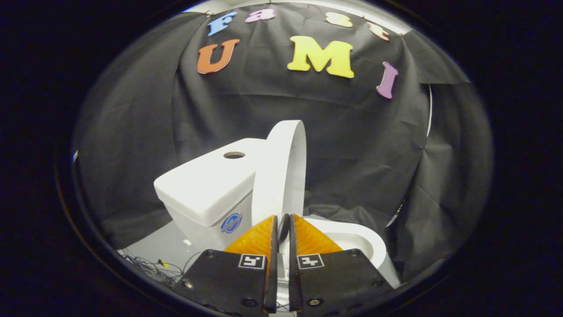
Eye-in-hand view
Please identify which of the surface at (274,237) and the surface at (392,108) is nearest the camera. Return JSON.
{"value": "surface at (274,237)"}
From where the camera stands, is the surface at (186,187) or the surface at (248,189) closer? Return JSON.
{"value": "surface at (186,187)"}
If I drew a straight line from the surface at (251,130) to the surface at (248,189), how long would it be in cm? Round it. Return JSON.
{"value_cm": 72}
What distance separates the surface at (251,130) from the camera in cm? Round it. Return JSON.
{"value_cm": 86}
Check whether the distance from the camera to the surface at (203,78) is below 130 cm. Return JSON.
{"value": true}
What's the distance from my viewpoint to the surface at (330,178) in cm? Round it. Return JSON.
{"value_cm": 96}
